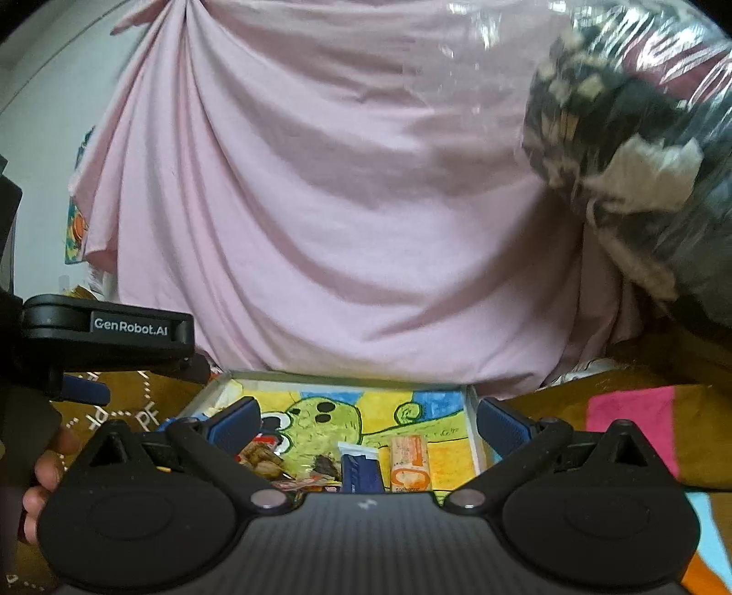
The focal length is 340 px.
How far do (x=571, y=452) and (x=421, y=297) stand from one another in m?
0.364

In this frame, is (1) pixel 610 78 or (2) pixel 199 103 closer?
(1) pixel 610 78

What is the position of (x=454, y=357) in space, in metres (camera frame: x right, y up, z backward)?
(0.109, -0.050, -0.419)

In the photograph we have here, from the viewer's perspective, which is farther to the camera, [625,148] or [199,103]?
[199,103]

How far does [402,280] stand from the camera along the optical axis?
0.440m

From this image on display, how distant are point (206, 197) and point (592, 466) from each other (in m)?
0.577

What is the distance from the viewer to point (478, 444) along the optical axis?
33.5 centimetres

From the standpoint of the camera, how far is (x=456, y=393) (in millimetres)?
429

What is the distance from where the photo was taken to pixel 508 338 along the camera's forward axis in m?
0.423

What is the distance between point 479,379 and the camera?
0.408 metres

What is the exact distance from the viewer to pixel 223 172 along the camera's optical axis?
49.3 cm

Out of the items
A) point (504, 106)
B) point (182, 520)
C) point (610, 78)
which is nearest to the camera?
point (182, 520)

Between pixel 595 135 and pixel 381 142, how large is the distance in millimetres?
307

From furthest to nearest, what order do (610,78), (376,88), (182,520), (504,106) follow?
(376,88), (504,106), (610,78), (182,520)

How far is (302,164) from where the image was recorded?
0.464 m

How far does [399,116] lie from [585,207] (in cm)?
31.2

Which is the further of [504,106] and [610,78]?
[504,106]

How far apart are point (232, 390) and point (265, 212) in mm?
268

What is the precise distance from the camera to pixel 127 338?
0.113m

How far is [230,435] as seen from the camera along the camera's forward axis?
0.100m

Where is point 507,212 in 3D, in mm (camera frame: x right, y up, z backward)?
(193, 147, -429)

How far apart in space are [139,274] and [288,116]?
362 mm

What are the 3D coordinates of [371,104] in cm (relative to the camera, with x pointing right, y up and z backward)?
(0.5, 34.3, -46.7)
